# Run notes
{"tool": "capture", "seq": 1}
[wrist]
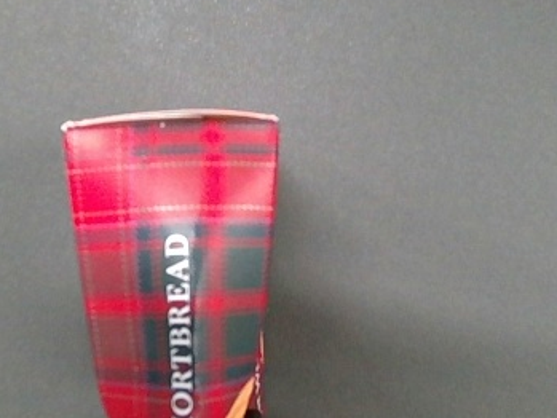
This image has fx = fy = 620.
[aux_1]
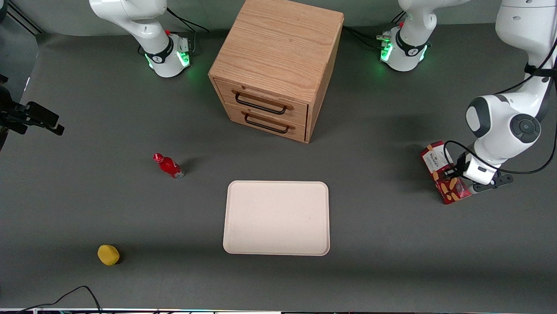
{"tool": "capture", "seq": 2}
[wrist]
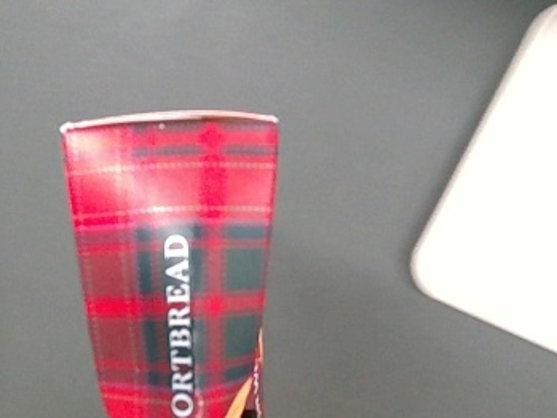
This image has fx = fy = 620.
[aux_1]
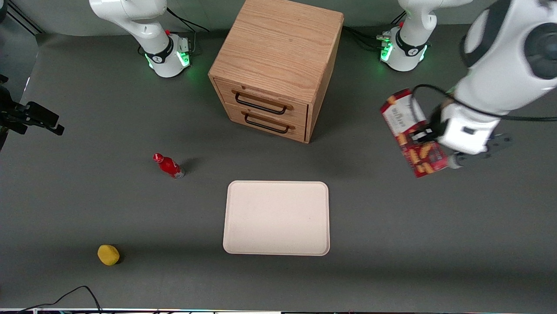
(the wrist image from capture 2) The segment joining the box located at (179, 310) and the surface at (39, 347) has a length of 47.6 centimeters.
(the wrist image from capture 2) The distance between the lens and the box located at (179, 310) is 12.1 centimeters.
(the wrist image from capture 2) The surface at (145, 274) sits 11.9 centimeters from the camera.
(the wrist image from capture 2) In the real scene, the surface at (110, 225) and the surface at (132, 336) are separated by 2.3 centimeters, point to point.
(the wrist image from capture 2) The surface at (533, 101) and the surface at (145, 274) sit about 48.4 centimeters from each other.
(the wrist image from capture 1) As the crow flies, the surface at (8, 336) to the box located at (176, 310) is 14.2 centimeters.
